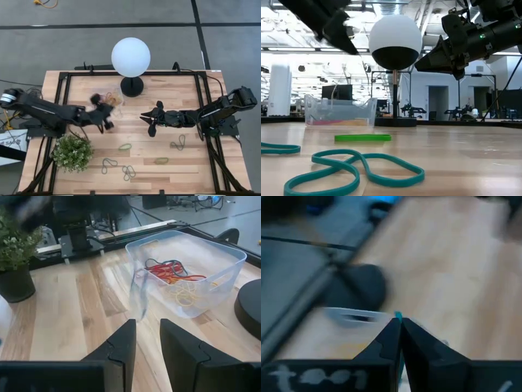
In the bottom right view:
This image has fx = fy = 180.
nearer the camera? the surface at 303,225 or the surface at 399,222
Use a full sentence.
Comparing the surface at 303,225 with the surface at 399,222, the nearer to the camera is the surface at 303,225.
farther from camera: the surface at 479,358 than the surface at 493,244? Write 1 for yes and 0 for no.
0
Let me know the depth of the surface at 515,287. Use a full sentence.
Seen from the camera, the surface at 515,287 lies at a depth of 0.292 m.
